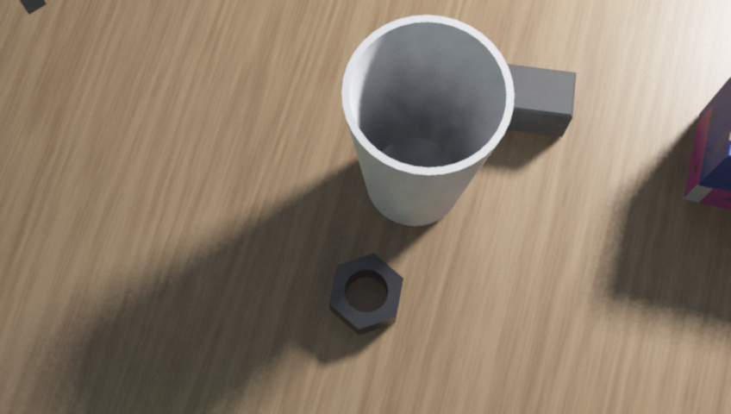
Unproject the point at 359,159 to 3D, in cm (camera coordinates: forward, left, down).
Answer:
(44.6, 0.2, -2.1)

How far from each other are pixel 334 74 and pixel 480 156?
15.1cm

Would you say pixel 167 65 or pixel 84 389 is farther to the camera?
pixel 167 65

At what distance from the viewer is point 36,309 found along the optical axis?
500mm

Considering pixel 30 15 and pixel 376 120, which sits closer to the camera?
pixel 376 120

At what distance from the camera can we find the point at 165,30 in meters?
0.543

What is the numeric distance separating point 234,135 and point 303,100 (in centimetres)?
3.9

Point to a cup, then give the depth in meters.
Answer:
(425, 113), 0.497 meters

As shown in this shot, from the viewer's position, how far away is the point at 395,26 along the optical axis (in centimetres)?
42.2

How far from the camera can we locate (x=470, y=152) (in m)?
0.484

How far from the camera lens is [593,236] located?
512 mm

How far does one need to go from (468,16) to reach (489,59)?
5.05 inches

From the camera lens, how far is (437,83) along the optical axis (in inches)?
18.43

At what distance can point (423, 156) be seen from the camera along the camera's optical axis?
0.519 m

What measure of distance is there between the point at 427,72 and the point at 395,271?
95 millimetres

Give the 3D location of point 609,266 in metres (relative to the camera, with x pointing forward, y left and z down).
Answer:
(0.508, -0.119, 0.029)

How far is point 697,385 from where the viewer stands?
49.1cm

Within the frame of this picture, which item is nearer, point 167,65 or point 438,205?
point 438,205
